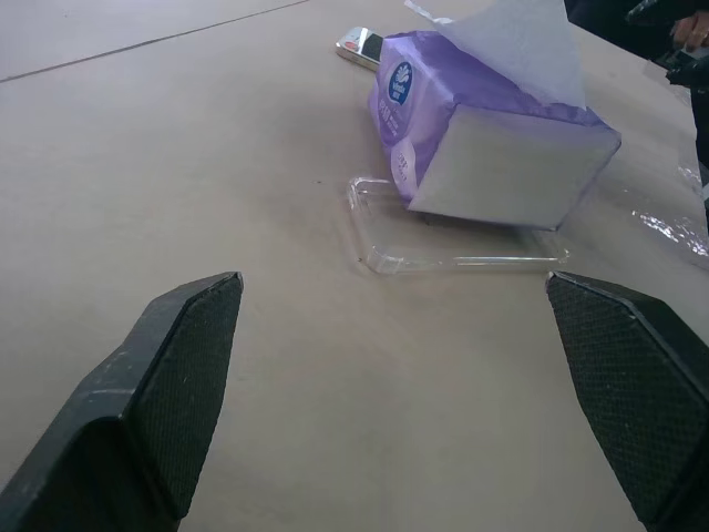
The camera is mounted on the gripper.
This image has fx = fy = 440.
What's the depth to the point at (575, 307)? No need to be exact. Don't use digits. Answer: Nine centimetres.
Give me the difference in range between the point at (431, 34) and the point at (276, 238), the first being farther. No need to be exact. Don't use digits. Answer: Six centimetres.
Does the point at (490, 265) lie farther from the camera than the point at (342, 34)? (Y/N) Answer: N.
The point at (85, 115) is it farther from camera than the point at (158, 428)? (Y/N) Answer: Y.
